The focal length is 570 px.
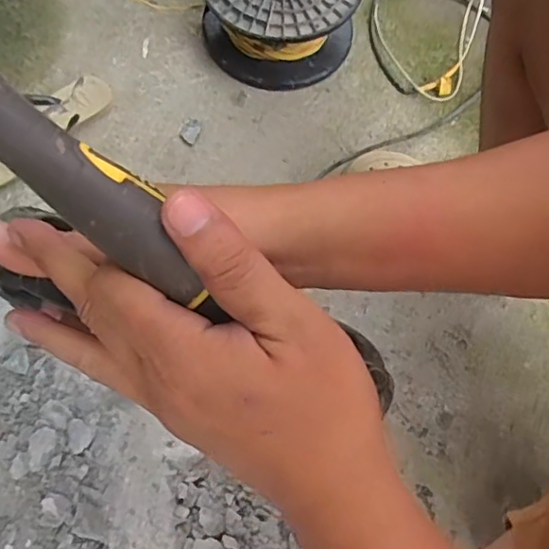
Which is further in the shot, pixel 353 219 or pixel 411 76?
pixel 411 76

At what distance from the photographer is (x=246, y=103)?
0.871m

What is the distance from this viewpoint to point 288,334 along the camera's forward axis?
8.17 inches

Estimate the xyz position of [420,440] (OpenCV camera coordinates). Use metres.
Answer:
(0.186, 0.209, 0.728)

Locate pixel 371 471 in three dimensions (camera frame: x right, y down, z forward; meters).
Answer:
(0.037, 0.073, 0.215)

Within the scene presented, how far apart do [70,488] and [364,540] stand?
22.24 inches

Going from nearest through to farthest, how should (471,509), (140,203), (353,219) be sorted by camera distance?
(140,203), (353,219), (471,509)

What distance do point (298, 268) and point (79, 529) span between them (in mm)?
535

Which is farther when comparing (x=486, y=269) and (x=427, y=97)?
(x=427, y=97)

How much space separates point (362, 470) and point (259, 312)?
69 mm

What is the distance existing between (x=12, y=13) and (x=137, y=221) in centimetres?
88.2

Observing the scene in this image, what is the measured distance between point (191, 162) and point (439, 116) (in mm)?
396

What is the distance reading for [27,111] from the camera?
0.653 ft

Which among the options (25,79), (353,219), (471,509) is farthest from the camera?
(25,79)

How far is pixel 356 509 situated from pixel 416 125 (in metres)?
0.768

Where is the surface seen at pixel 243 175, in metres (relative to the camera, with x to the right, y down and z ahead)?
(-0.044, -0.147, 0.836)

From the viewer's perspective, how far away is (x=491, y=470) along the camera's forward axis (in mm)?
718

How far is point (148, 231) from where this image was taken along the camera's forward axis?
0.687ft

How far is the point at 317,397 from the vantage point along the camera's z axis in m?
0.205

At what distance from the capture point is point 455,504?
2.307 ft

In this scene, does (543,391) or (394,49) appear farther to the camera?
(394,49)

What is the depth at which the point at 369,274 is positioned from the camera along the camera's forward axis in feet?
0.949

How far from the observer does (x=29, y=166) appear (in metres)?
0.201
